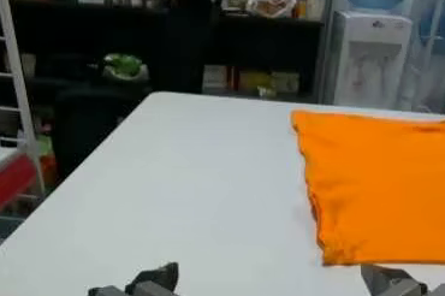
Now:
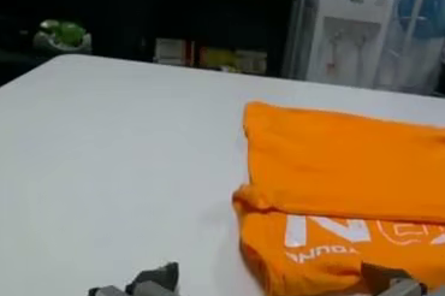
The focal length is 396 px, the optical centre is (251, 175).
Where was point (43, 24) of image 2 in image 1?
[107, 58]
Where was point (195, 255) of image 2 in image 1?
[268, 212]
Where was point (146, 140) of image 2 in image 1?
[226, 151]
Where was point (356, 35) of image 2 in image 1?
[379, 56]
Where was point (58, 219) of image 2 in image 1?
[191, 195]
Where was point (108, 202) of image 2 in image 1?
[215, 187]
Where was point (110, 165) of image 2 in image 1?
[209, 167]
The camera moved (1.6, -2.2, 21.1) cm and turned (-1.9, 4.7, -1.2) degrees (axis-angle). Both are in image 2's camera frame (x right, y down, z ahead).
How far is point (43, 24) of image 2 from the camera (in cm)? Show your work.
Match in image 1: (107, 58)
Lens distortion: small
Corrected for the turn = (107, 58) rotated by (1.9, -4.7, 1.2) degrees = (70, 36)
Shift in x = 70 − 43 = 27 px
Pixels from centre = 70 − 251 = -181 px
Depth = (focal length × move right − pixels from centre × move ahead) / shift = (396 × 1.6 − (-181) × 21.1) / 27 = (633.6 − (-3819.1)) / 27 = 4452.7 / 27 = 164.9 cm
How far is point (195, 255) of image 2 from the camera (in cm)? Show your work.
Match in image 1: (268, 212)
Lens distortion: small
Corrected for the turn = (268, 212) rotated by (1.9, -4.7, 1.2) degrees = (235, 199)
Shift in y = 199 − 255 = -56 px
Pixels from centre = 199 − 175 = 24 px
Depth = (focal length × move down − pixels from centre × move ahead) / shift = (396 × (-2.2) − 24 × 21.1) / (-56) = (-871.2 − 506.4) / (-56) = -1377.6 / (-56) = 24.6 cm
